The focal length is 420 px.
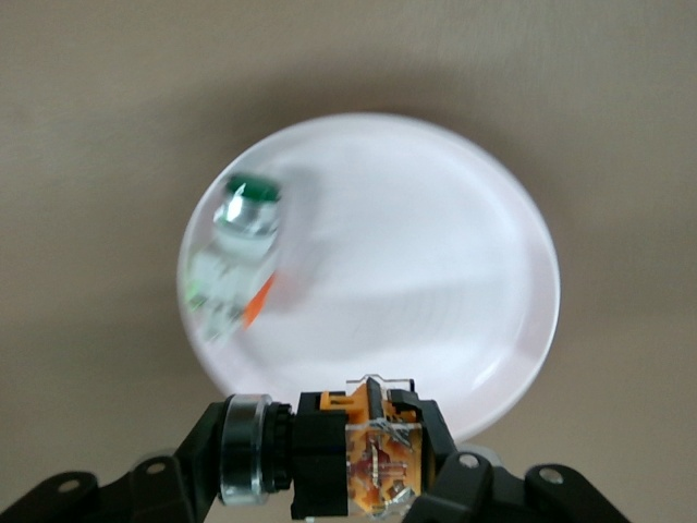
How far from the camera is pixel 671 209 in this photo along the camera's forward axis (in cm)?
19.1

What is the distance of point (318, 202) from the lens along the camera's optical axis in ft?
0.673

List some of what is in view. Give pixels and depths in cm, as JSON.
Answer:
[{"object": "orange switch", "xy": [349, 451], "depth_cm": 12.9}]

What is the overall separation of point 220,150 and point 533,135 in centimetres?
14.6

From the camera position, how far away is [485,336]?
0.728 feet

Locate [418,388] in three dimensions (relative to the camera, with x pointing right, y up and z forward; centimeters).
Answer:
(3.9, -7.2, 24.1)

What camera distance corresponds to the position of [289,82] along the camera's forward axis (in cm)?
18.9

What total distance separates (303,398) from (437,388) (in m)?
0.115

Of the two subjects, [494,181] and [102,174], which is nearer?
[494,181]

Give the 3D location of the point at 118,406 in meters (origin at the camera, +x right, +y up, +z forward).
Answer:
(-0.157, -0.097, 0.281)

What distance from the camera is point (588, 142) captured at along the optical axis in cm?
18.4

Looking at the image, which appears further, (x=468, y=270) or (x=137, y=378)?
(x=137, y=378)

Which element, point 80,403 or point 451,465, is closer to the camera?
point 451,465

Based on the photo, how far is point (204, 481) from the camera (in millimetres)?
125

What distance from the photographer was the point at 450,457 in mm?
114

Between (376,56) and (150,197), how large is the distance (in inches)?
5.26

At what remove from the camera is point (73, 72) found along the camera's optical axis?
199 millimetres

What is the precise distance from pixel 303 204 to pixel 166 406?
17.3 cm
